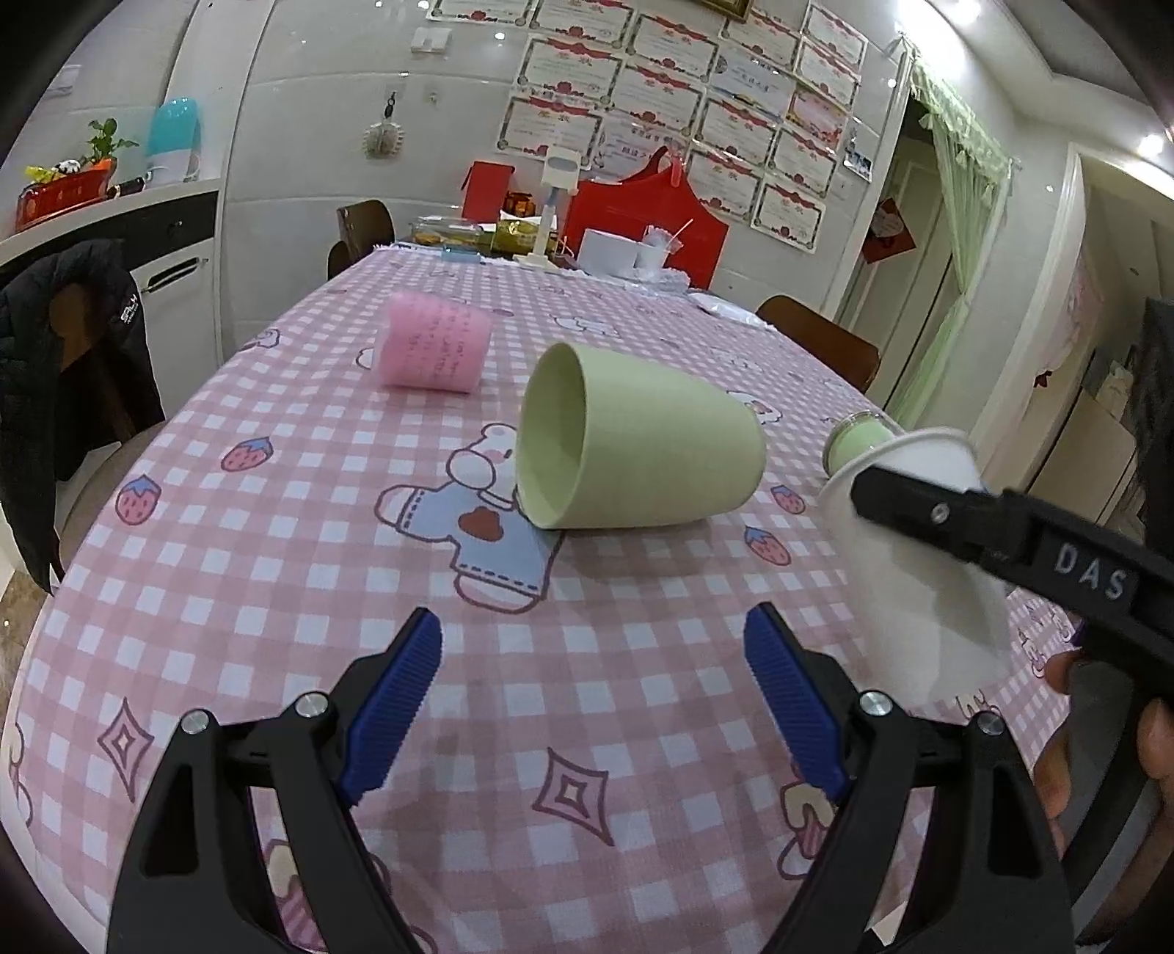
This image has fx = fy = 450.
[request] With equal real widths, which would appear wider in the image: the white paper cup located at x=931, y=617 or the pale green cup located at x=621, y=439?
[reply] the white paper cup
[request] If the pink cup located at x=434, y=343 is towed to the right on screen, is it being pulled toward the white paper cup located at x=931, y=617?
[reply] yes
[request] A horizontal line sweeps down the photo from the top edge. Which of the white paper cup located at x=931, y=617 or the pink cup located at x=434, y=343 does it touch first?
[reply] the pink cup
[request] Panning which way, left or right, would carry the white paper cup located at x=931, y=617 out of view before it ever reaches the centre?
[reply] left
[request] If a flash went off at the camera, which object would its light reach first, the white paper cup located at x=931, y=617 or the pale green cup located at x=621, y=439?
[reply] the white paper cup
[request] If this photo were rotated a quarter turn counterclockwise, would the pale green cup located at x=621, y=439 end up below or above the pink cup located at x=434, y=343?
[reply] above
